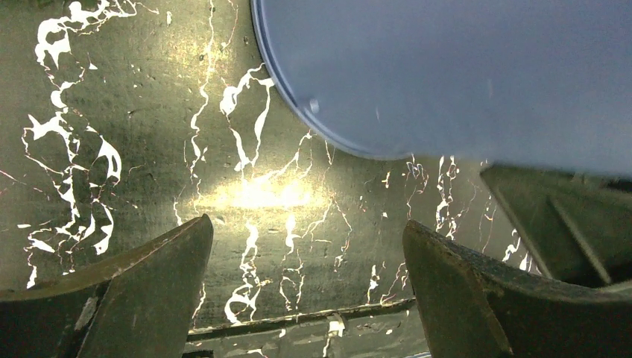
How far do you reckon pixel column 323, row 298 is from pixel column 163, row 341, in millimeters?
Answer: 221 millimeters.
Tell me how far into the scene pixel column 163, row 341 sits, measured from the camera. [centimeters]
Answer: 10.1 centimeters.
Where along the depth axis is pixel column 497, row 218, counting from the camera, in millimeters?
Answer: 383 millimeters.
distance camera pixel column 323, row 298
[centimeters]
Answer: 30.6 centimeters.
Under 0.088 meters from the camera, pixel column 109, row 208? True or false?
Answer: False.
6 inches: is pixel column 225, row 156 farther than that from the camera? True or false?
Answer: True.
